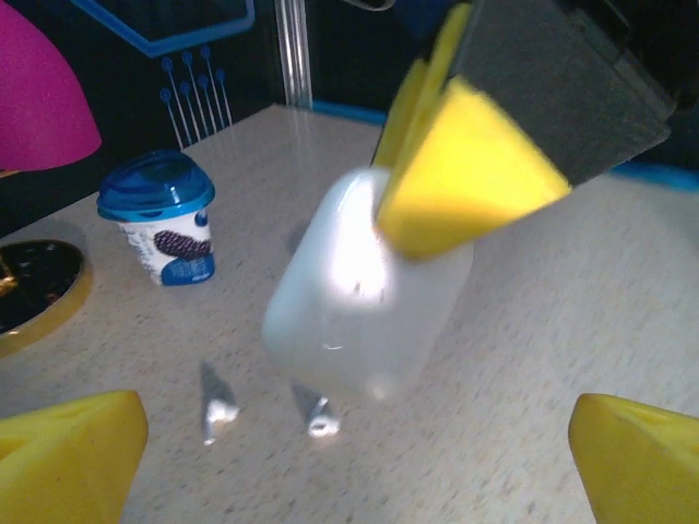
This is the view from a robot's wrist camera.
Camera-to-cup @ column 158, row 218 range in cm? No need to be exact. Use a full sentence.
Measured from the camera, the cup @ column 158, row 218 is 36 cm away.
At what distance from the camera does the case @ column 350, row 295 appear in cm? No need to be exact. Use a full sentence.
Measured from the camera, the case @ column 350, row 295 is 10 cm away.
I want the one farther from the camera, the earbuds @ column 321, row 418 or pixel column 427, row 151. Use a full sentence.
Ranking the earbuds @ column 321, row 418 and pixel column 427, row 151 by depth, the farther comes out as the earbuds @ column 321, row 418.
